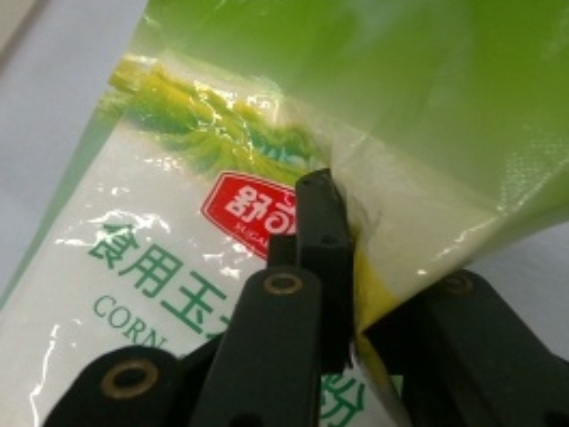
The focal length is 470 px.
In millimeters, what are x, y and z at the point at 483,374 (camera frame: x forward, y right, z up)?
(56, 24, -19)

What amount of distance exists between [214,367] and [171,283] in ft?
0.23

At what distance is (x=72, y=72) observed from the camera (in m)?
0.17

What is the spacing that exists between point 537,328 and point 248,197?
0.08 m

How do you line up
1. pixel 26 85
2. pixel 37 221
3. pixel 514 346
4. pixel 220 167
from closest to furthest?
pixel 514 346, pixel 220 167, pixel 37 221, pixel 26 85

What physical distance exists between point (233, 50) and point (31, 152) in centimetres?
8.1

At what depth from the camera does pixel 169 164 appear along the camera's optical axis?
0.14m

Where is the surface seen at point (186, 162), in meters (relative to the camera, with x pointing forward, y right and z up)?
(0.135, -0.028, 0.014)

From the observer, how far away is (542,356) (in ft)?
0.19

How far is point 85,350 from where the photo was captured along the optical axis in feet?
0.45

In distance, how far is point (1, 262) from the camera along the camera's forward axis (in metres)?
0.16

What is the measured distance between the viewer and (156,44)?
16.2 cm

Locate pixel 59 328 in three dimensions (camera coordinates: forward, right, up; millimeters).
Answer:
(143, -66, -34)

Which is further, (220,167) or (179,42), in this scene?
(179,42)

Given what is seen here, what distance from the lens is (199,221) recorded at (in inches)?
4.86

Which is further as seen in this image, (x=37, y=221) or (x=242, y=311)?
(x=37, y=221)

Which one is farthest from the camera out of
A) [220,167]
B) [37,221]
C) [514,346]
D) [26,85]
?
[26,85]

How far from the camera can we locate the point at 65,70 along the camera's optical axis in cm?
17.4

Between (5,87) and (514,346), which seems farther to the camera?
(5,87)

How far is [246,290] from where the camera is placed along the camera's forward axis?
7.3 cm

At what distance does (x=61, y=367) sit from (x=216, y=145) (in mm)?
78

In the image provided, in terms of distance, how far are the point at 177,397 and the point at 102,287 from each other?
94mm

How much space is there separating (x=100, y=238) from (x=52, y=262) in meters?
0.02
